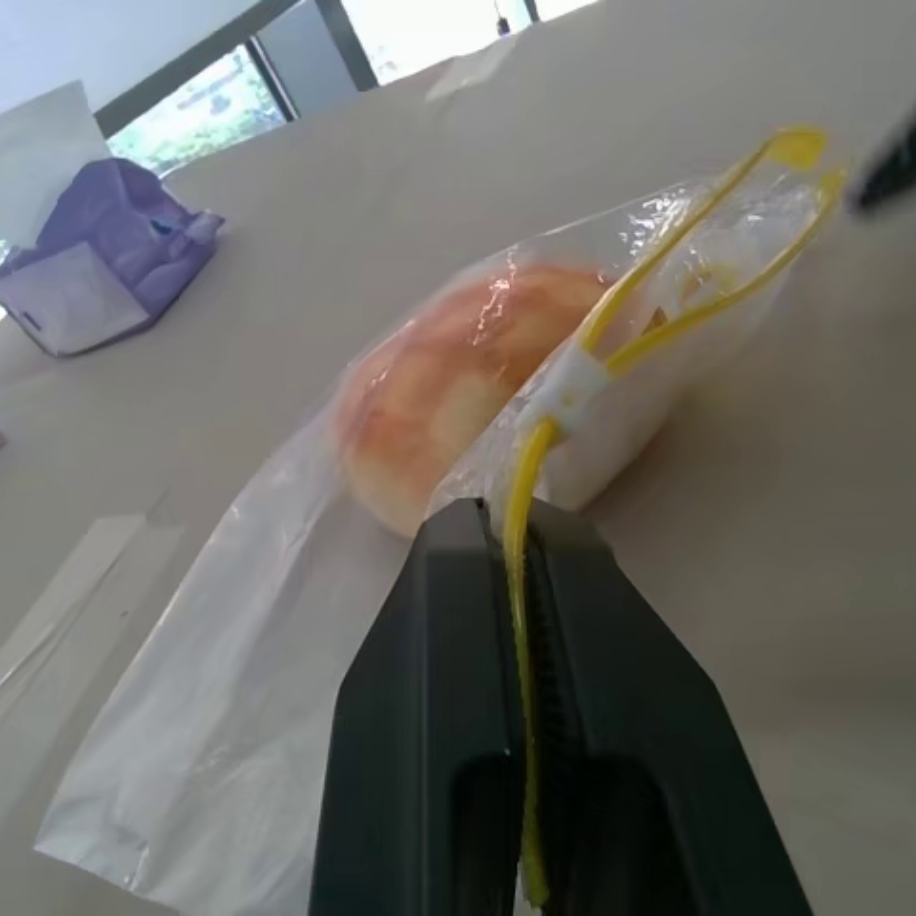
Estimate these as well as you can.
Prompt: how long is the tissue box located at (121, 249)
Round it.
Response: approx. 13 cm

